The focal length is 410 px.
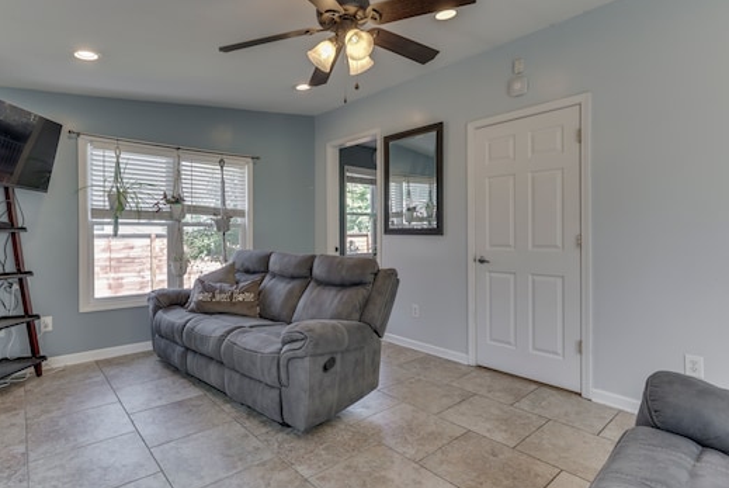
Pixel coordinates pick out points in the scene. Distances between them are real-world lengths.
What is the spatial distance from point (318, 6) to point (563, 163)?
2.02 metres

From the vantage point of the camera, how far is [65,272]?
3410 millimetres

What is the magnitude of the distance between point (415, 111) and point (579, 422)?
2.73m

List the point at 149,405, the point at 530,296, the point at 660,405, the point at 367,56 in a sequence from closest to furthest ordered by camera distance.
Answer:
the point at 660,405 < the point at 367,56 < the point at 149,405 < the point at 530,296

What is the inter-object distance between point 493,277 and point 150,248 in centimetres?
316

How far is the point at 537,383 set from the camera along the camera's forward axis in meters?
3.16

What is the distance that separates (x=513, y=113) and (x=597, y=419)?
213 centimetres

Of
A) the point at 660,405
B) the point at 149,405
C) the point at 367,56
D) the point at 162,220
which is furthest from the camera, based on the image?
the point at 162,220

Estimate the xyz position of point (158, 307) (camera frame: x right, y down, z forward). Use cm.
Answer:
(-175, 53, 336)

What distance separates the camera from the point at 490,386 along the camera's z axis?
3.10 meters

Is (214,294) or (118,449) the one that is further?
(214,294)

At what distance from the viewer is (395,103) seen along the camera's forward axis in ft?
13.1

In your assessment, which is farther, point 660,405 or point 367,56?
point 367,56

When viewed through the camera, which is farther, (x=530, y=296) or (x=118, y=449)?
(x=530, y=296)

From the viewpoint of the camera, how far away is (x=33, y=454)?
6.65 ft

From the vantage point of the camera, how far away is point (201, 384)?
2.99 m

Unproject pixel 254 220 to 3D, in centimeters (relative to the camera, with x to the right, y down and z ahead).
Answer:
(-124, -27, 452)

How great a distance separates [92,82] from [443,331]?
365 cm

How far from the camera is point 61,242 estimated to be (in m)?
3.39

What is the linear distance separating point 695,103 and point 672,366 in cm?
151

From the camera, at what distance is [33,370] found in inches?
126

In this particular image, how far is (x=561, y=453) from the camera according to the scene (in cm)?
221

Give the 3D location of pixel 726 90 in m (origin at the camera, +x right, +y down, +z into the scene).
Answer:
(1.94, -0.83, 2.32)
